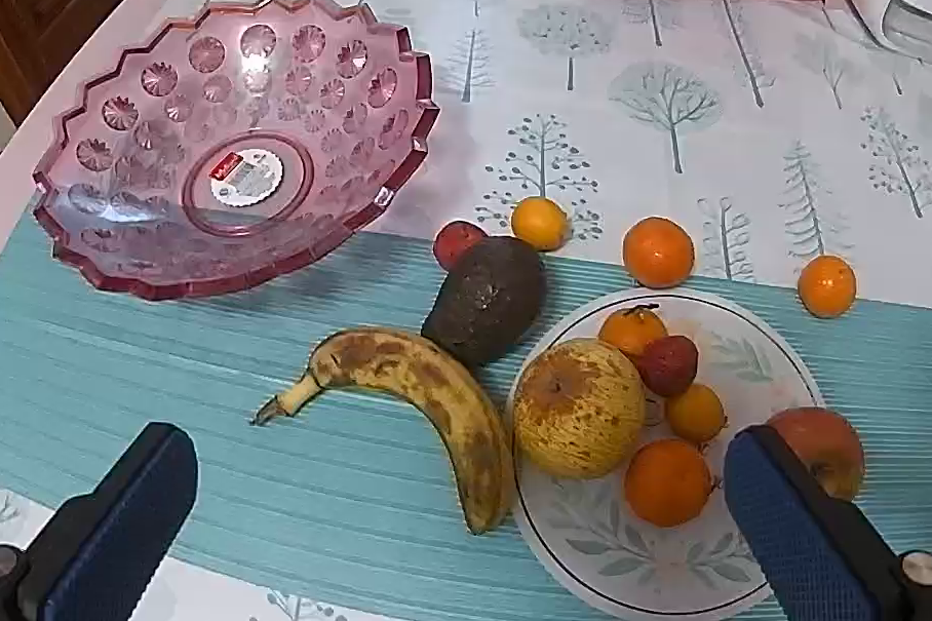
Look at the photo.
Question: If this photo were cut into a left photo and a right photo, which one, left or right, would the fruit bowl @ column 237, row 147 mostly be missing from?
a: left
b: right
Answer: b

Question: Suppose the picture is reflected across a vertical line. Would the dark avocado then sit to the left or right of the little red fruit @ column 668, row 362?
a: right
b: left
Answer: a

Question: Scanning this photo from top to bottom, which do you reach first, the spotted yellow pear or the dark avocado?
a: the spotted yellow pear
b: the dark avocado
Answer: b

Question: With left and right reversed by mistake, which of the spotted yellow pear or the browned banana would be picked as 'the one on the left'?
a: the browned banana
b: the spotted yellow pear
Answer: b

